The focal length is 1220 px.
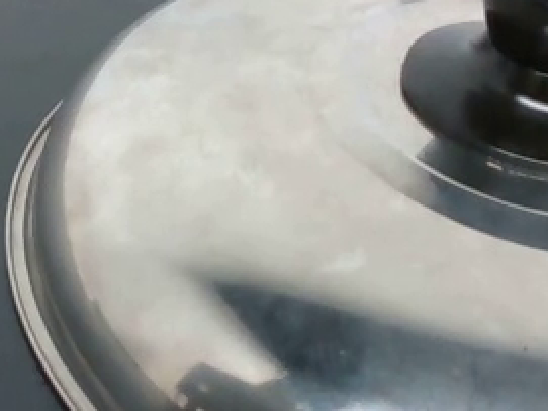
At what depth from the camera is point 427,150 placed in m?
0.26

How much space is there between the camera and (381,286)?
0.22 metres

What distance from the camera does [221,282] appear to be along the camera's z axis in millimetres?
225

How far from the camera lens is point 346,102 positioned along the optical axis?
0.884 feet

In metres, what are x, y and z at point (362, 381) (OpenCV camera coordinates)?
(0.015, 0.030, 0.210)

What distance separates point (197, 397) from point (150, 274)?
1.05 inches

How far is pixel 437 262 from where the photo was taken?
0.23m

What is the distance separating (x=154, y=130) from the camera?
259mm

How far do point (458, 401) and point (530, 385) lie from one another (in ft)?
0.04

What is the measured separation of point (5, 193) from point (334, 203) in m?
0.09

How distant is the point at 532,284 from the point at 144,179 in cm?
7.8

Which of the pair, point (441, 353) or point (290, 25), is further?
point (290, 25)

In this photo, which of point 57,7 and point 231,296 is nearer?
point 231,296

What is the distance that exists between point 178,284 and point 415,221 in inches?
1.91

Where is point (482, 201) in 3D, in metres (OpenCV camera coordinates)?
(0.041, -0.001, 0.248)

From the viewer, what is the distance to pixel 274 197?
0.24 metres

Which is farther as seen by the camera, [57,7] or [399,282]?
[57,7]

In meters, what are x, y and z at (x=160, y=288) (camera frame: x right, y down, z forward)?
(-0.021, 0.016, 0.227)

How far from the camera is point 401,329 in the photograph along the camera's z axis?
21.7 centimetres

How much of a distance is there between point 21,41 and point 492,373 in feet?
0.61

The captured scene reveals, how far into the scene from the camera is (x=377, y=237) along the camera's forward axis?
234mm
